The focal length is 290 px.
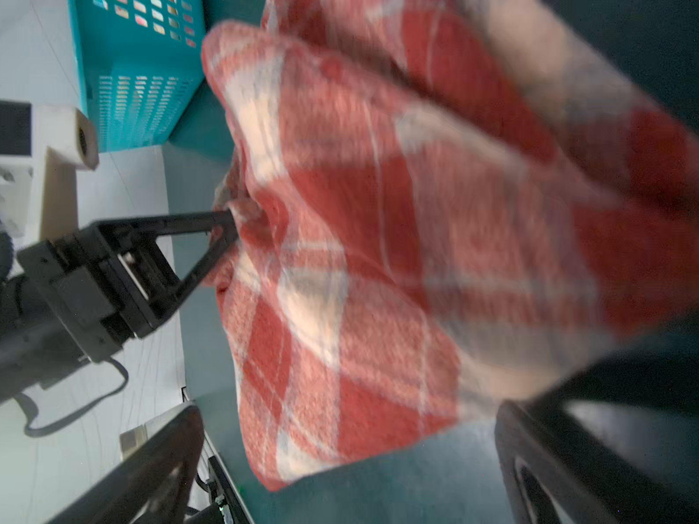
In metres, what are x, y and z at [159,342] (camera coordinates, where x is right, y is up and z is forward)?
(-0.393, -0.155, 0.607)

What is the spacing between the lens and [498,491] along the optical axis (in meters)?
0.113

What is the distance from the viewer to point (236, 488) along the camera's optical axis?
396 mm

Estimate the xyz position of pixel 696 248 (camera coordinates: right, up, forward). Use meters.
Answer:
(0.078, 0.003, 0.067)

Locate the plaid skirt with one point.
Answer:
(371, 272)

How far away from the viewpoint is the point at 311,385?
14.4 cm

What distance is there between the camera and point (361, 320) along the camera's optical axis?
0.121 metres

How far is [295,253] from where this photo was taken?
145 millimetres

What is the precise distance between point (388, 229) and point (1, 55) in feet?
2.303

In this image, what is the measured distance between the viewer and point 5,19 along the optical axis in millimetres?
437

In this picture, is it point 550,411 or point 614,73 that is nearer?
point 614,73

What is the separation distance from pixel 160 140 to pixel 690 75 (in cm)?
54.5

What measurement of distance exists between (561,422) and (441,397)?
0.036m

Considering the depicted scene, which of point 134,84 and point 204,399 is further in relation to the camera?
point 204,399

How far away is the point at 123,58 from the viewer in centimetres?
23.9

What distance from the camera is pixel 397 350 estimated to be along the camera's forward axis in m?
0.114

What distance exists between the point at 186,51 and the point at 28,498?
28.40 inches
